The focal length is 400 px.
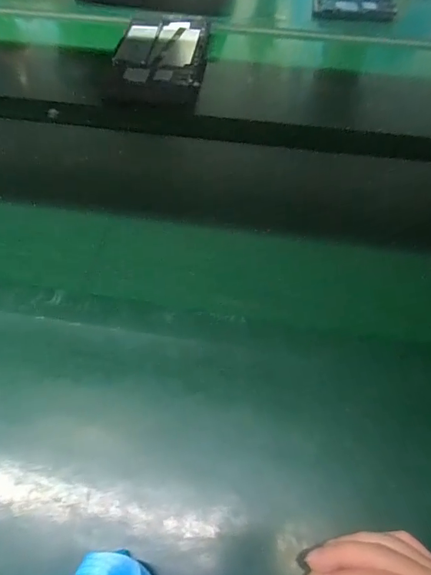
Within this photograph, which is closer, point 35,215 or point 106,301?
point 106,301

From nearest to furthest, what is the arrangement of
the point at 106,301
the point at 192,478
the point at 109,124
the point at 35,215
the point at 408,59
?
the point at 192,478
the point at 106,301
the point at 35,215
the point at 109,124
the point at 408,59

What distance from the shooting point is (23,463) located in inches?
13.35

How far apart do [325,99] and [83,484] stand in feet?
4.389

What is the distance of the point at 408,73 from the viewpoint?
1038 millimetres

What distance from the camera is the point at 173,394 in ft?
1.229

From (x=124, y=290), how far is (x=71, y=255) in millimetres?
88

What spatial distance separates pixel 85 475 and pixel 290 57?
1.380m

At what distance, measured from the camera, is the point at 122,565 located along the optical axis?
10.34 inches

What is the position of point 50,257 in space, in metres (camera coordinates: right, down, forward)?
(-0.196, -0.035, 0.471)

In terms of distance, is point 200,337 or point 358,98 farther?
point 358,98

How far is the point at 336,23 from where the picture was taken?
831 millimetres

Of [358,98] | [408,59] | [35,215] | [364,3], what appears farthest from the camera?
[358,98]

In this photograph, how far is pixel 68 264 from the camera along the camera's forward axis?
46.4 cm

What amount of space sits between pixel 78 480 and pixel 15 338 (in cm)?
15.9

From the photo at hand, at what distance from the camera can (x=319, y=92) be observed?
1326 mm

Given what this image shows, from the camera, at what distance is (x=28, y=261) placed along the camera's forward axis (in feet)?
1.531

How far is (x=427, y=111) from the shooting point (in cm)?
101.3

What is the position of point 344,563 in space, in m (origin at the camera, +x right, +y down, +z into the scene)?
(0.088, 0.188, 0.271)

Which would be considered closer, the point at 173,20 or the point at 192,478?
the point at 192,478

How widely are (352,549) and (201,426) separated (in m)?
0.148

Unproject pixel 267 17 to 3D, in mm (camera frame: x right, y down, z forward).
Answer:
(127, -656, 969)

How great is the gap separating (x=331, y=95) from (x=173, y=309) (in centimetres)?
116.1
